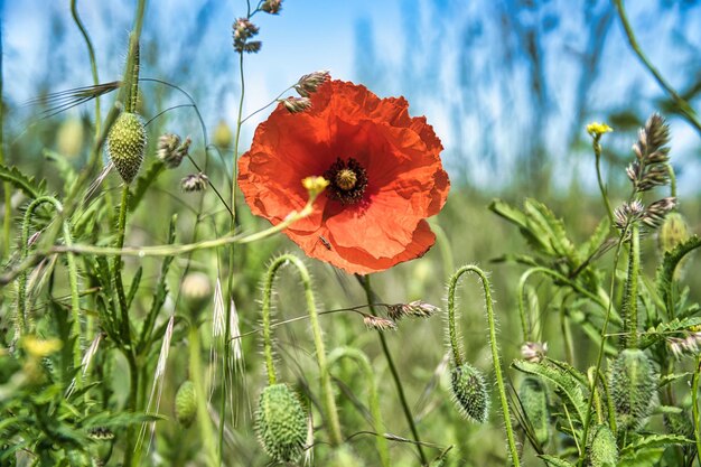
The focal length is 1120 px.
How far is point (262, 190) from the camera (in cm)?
35.5
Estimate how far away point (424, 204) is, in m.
0.35
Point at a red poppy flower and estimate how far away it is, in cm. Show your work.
Pixel: (357, 177)
Endpoints: (254, 137), (436, 213)
Apparent span = √((436 - 254)² + (213 - 137)²) = 197 px
Real span ≈ 6.4 cm
Distance = focal length · real span / apparent span = 1120 · 6.4 / 197 = 36.4 cm
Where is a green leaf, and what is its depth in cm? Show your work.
Pixel: (560, 384)
Endpoints: (514, 361), (586, 407)
Apparent span = √((586 - 514)² + (407 - 361)²) = 85 px
Real span ≈ 2.4 cm
Distance = focal length · real span / apparent span = 1120 · 2.4 / 85 = 31.6 cm
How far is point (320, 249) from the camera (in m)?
0.35
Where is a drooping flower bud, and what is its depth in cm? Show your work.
Pixel: (281, 423)
Endpoints: (273, 384), (288, 461)
Apparent span = √((288 - 273)² + (461 - 384)²) = 78 px
Real span ≈ 2.0 cm
Distance = focal length · real span / apparent span = 1120 · 2.0 / 78 = 28.7 cm
